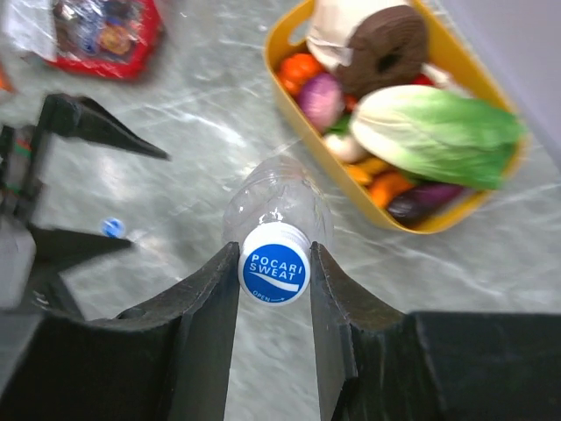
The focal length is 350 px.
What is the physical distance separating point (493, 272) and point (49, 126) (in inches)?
21.85

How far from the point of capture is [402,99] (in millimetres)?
376

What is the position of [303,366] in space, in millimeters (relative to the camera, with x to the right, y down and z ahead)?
(23, 217, 471)

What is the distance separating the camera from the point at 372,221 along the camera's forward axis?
1.581 ft

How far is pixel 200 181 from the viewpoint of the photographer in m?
0.50

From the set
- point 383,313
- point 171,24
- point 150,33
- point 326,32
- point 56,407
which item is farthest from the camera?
point 171,24

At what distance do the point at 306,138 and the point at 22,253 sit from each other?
1.086 feet

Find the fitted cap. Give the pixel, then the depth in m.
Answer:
(273, 267), 0.132 m

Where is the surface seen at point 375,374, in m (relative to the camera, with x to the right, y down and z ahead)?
(0.013, 0.024, 0.049)

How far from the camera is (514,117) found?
36.9cm

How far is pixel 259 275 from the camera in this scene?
0.13m

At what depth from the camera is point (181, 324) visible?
0.07 m

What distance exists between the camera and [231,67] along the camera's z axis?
52.2cm

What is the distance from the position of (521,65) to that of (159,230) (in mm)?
583

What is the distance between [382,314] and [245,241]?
0.08 meters

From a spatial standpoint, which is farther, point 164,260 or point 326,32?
point 164,260

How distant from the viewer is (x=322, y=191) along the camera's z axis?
503 mm

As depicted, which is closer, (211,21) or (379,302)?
(379,302)

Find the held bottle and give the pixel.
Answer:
(279, 200)
